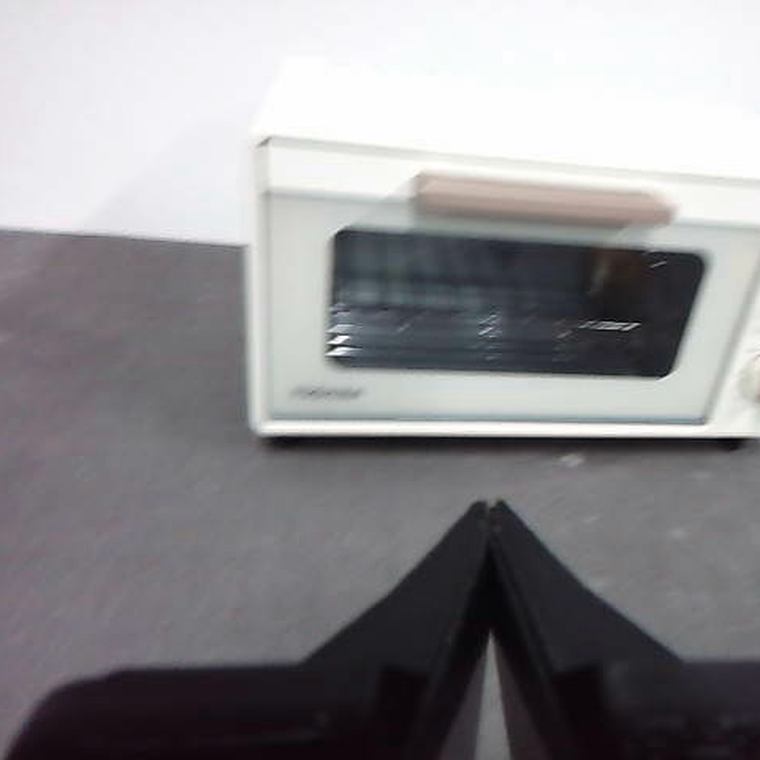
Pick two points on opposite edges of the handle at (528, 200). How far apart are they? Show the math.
Actual size ~ 13.4 cm
Opposite edges: (415, 191), (673, 213)
Size in pixels = sqrt((673 - 415)**2 + (213 - 191)**2) = 259 px
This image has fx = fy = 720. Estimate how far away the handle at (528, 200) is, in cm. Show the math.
Depth = focal length * actual size / size in pixels = 720 * 13.4 / 259 = 37.3 cm
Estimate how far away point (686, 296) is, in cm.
43.5
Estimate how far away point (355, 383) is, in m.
0.428
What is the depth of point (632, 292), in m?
0.427
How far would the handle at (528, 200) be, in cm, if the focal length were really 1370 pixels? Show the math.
Depth = focal length * actual size / size in pixels = 1370 * 13.4 / 259 = 70.9 cm
